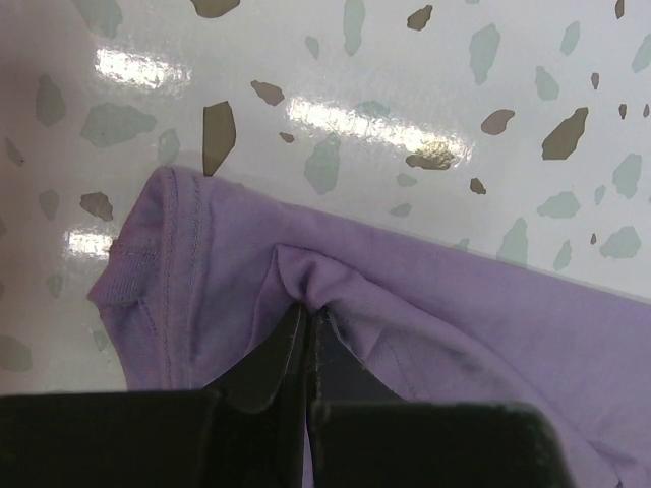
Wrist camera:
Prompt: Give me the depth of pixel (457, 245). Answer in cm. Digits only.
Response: 16.3

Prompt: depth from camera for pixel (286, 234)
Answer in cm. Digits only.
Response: 14.2

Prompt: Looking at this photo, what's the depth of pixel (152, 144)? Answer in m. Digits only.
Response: 0.129

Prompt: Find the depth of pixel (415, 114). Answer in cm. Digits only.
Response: 14.4

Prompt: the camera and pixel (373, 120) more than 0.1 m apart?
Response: Yes.

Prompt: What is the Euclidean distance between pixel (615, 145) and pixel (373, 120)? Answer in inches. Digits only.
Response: 4.2

